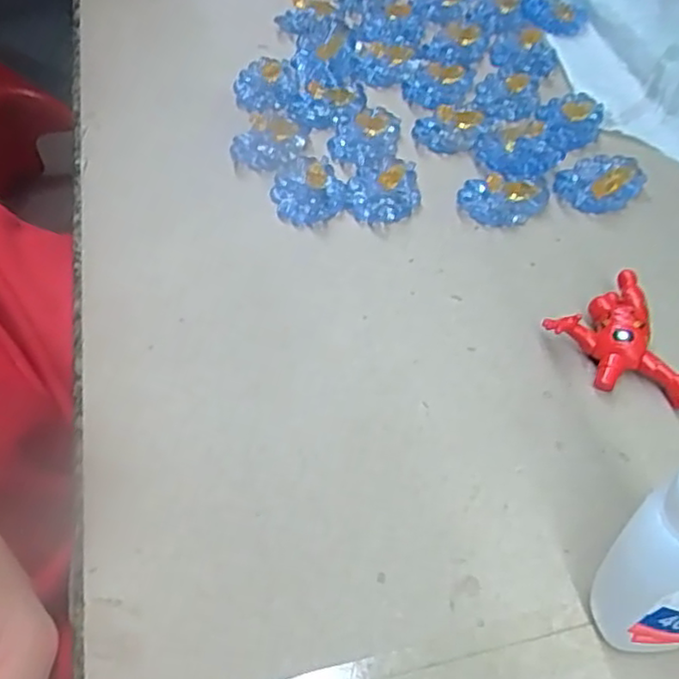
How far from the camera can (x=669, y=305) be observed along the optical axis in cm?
25.7

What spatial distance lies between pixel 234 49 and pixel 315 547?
0.275 m

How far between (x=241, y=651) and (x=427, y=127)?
23.4 cm

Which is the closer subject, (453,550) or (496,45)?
(453,550)

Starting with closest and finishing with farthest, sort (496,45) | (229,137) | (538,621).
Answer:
(538,621)
(229,137)
(496,45)

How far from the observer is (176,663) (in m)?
0.186

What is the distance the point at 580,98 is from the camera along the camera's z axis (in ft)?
1.035

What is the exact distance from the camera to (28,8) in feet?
2.585

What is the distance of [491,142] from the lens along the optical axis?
0.302m

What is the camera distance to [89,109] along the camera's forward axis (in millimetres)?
336

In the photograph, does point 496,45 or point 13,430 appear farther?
point 496,45

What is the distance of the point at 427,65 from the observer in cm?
33.0

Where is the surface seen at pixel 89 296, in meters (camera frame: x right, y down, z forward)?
(-0.098, -0.017, 0.265)

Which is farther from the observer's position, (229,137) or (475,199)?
(229,137)

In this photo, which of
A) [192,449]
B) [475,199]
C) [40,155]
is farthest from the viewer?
[40,155]

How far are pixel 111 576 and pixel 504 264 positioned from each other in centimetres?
17.9

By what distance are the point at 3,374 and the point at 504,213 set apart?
8.99 inches

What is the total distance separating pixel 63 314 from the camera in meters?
0.337

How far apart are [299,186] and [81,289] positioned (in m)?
0.100

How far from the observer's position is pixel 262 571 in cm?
20.0

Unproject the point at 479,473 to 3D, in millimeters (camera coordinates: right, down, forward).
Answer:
(44, 43, 215)

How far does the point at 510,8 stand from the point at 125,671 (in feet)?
1.161

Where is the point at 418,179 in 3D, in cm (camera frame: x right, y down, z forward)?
(3.5, -7.1, 29.9)
